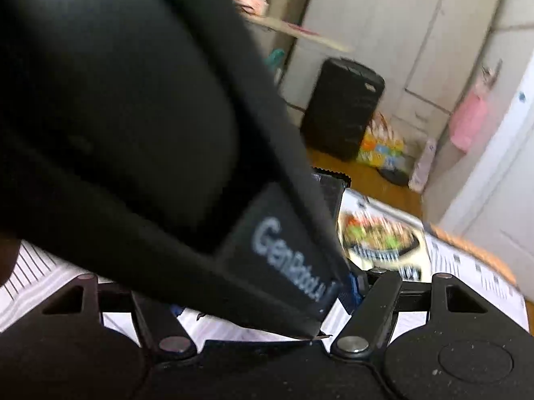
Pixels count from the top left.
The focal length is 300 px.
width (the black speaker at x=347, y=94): 0.3 m
